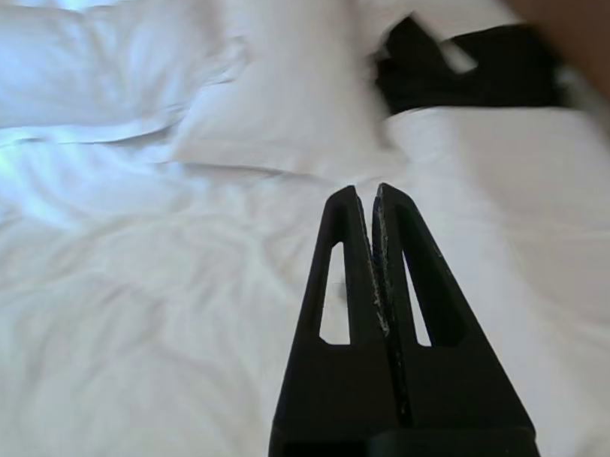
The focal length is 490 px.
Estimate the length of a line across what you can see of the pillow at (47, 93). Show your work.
True size ≈ 29.6 cm
Endpoints: (38, 8), (52, 141)
Size in pixels = √((52 − 38)² + (141 − 8)²) = 134 px
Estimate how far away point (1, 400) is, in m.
0.614
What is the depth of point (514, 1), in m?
1.507
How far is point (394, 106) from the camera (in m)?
1.185
